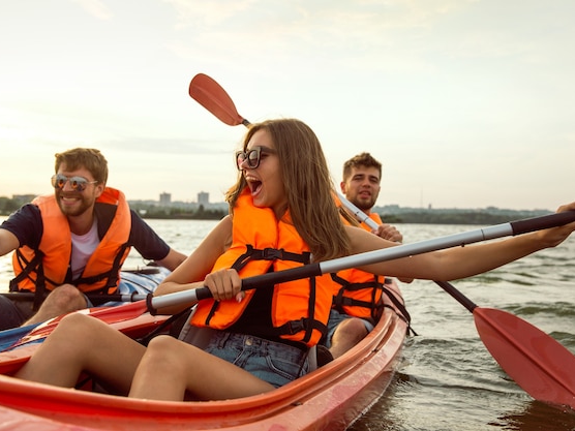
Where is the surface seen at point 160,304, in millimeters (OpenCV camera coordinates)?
(-536, 376, 2439)

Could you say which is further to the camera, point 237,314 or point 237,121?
point 237,121

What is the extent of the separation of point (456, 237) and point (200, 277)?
1180mm

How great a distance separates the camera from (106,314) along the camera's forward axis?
3.29 m

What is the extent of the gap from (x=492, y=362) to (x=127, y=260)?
1161 centimetres

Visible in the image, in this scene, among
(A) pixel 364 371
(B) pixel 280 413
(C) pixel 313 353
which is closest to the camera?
(B) pixel 280 413

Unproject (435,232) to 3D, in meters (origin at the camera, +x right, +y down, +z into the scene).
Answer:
(11.86, 1.32, 45.95)

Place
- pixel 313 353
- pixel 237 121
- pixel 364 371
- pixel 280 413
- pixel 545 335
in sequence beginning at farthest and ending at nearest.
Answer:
pixel 237 121 > pixel 545 335 > pixel 364 371 > pixel 313 353 > pixel 280 413

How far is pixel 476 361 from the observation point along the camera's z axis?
17.0 ft

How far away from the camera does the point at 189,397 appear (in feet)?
7.31

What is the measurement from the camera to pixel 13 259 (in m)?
4.35

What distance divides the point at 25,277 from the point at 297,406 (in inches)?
111

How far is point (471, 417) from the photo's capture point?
12.2ft

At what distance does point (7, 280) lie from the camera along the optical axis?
32.1ft

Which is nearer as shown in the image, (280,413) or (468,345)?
(280,413)

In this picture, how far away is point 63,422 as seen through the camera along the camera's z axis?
159 cm

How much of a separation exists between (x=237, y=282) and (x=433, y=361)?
3475mm

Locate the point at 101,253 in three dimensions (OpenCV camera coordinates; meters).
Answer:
(-1.38, 0.28, 4.28)

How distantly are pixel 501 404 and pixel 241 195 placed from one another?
258 centimetres

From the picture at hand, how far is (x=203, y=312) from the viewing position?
2.40 meters

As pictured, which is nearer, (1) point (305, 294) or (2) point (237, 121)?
(1) point (305, 294)

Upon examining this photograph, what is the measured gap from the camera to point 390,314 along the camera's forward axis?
14.4 feet

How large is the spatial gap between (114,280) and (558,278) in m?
10.6
